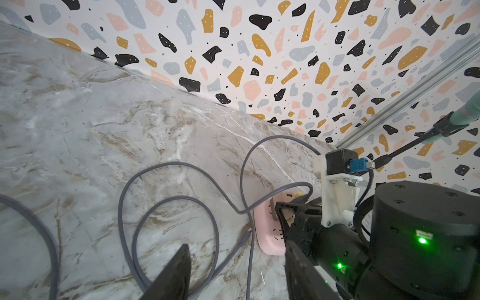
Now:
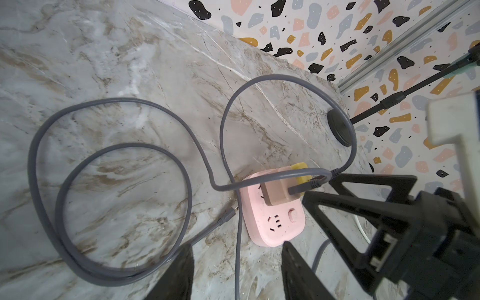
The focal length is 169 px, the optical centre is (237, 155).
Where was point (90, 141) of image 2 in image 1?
[148, 192]
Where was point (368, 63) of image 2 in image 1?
[359, 129]
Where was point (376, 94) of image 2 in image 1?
[370, 154]
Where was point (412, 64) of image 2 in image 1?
[396, 131]
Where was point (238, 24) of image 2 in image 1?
[250, 105]
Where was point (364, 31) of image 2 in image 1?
[350, 108]
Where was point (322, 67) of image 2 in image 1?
[319, 132]
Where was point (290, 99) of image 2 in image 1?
[293, 159]
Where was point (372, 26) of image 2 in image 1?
[355, 104]
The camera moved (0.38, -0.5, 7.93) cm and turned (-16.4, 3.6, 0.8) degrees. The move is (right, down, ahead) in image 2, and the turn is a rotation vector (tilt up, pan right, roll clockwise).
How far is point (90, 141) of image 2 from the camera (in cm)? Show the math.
Match in image 1: (148, 192)
Lens distortion: small
Without the rotation = (148, 192) rotated by (16.4, -3.6, -0.8) degrees = (136, 145)
Disparity in x = 136 - 90 = 46 px
Pixels from centre = 136 - 237 = -101 px
Depth = (focal length × move right - pixels from centre × move ahead) / disparity = (169 × 0.38 - (-101) × 7.93) / 46 = (64.22 - (-800.93)) / 46 = 865.15 / 46 = 18.8 cm
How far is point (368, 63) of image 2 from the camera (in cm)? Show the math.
Match in image 1: (359, 129)
Lens distortion: small, but non-square pixels can throw off triangulation
Depth by eye ≈ 56.1 cm
